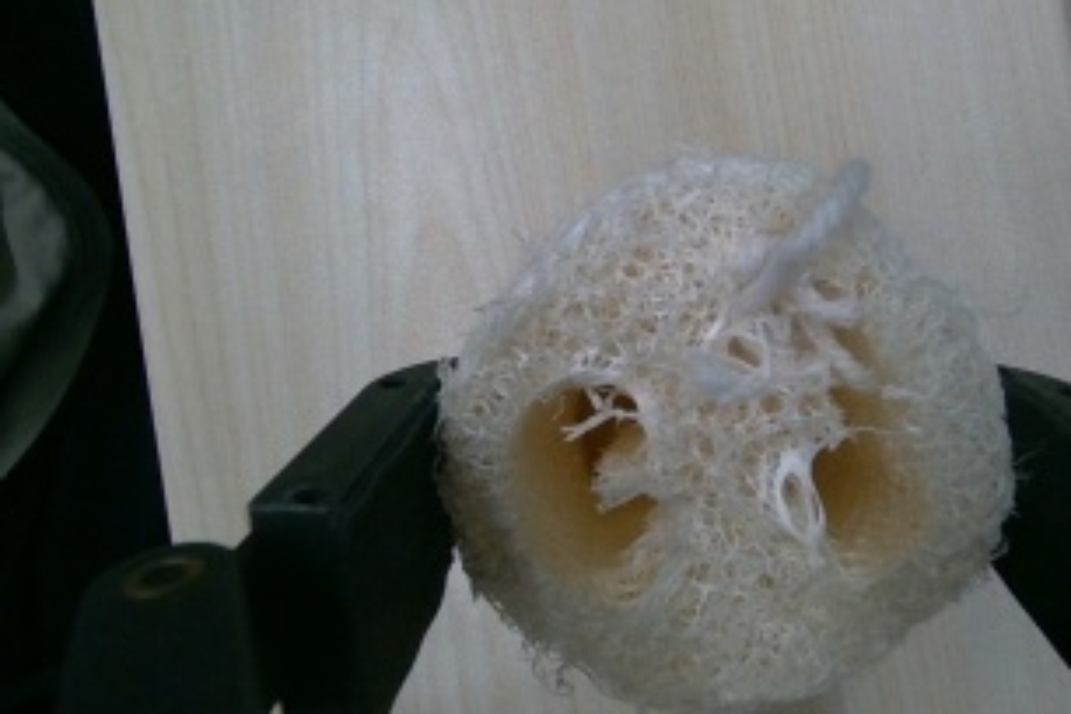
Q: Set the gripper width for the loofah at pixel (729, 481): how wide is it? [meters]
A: 0.053 meters.
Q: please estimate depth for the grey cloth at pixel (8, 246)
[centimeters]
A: 26.2 centimeters.
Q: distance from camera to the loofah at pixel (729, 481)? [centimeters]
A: 7.7 centimeters.
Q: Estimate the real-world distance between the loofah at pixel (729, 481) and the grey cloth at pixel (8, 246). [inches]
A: 11.7 inches.
